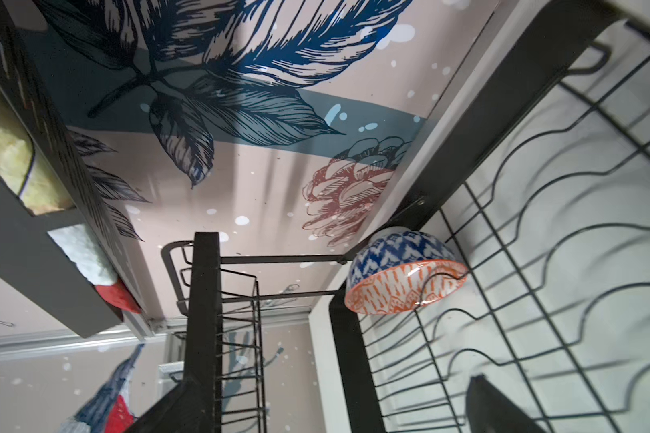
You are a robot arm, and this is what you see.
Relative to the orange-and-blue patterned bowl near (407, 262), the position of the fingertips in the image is lower.
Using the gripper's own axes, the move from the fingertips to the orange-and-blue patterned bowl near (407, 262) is 6.1cm to the right, 2.5cm down and 11.8cm forward.
